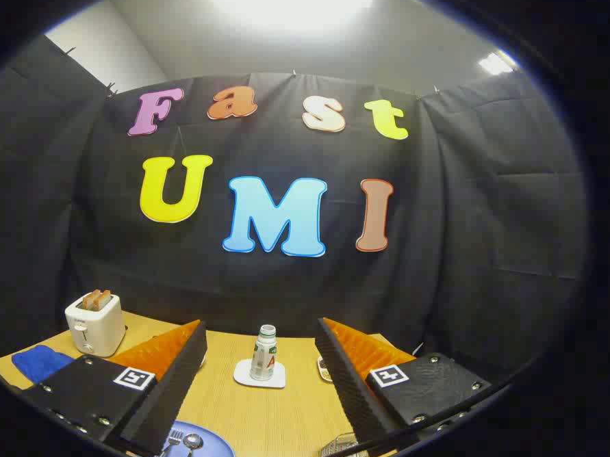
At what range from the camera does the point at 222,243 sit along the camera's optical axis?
0.732 m

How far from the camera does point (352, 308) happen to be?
78.4cm

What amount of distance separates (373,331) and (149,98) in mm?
1569

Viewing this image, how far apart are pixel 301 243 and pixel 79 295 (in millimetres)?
1120

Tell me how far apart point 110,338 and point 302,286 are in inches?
25.86

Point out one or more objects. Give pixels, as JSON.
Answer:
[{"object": "blue plate", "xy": [213, 451]}, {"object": "wooden table", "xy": [265, 410]}]

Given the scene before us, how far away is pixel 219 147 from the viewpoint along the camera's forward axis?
2.446 feet

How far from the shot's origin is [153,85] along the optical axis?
70.8 cm

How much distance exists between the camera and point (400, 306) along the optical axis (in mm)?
787

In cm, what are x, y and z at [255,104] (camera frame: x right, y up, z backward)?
(-17.6, 58.6, -77.1)

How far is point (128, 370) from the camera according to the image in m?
0.051

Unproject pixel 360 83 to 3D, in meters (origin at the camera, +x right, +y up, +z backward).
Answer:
(0.310, 0.793, -0.839)

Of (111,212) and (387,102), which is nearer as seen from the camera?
(111,212)

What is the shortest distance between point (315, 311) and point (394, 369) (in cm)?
74.7

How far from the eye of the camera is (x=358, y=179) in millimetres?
802

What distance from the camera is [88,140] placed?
25.48 inches

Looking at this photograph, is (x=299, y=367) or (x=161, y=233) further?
(x=161, y=233)

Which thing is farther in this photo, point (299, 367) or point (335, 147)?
point (335, 147)
